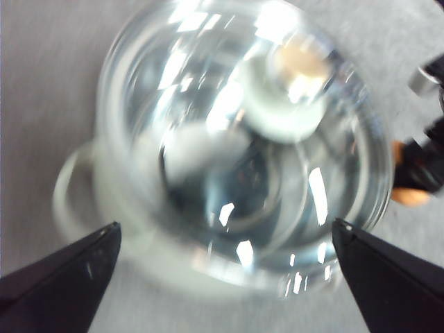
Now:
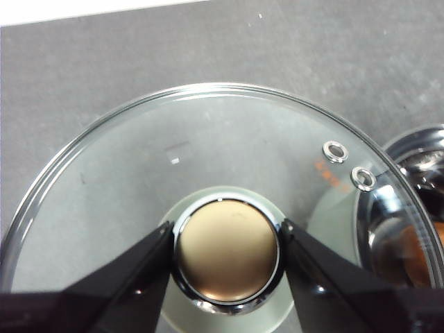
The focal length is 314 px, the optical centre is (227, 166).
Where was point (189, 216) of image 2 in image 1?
moved
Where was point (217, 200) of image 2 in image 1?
moved
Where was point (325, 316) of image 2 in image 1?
on the gripper
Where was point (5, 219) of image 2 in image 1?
out of view
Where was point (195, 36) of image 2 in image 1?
out of view
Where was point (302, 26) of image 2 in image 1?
out of view
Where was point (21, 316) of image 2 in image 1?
on the gripper
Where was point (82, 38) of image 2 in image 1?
out of view
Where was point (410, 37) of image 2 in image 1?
out of view
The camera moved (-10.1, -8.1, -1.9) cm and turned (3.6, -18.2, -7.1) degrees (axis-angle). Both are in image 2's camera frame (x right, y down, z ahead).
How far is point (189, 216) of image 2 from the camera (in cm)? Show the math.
Match in image 1: it moved, so can't triangulate
Depth by eye ~ 11.5 cm
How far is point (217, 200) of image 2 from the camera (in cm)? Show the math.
Match in image 1: it moved, so can't triangulate
Depth by eye ~ 11.8 cm
